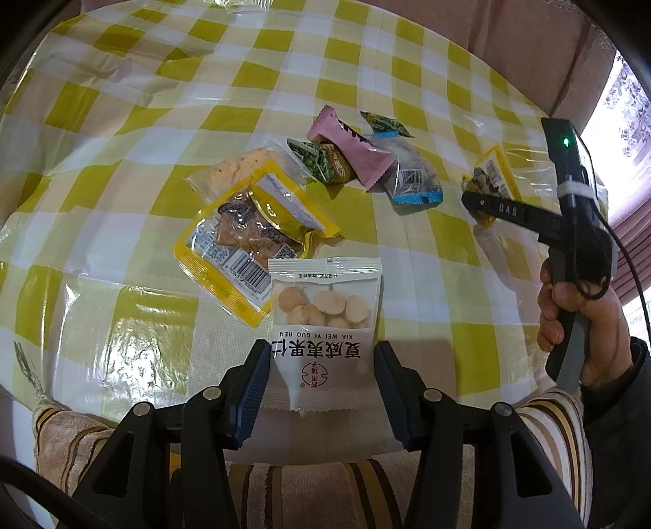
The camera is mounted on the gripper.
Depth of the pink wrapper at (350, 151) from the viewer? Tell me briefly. Depth: 18.3 cm.
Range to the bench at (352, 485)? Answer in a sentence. The camera is 8.0 cm from the bench at (352, 485).
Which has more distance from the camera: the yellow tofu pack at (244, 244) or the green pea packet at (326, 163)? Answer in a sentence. The green pea packet lies farther out.
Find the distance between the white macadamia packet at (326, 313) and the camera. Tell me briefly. Around 11.4 cm.
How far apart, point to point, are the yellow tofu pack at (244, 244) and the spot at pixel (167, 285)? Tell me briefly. Around 5.3 cm, point to point.
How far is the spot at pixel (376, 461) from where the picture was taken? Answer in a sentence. The spot at pixel (376, 461) sits about 9.6 cm away.
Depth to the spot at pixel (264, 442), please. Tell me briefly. Roughly 10.7 cm from the viewpoint.
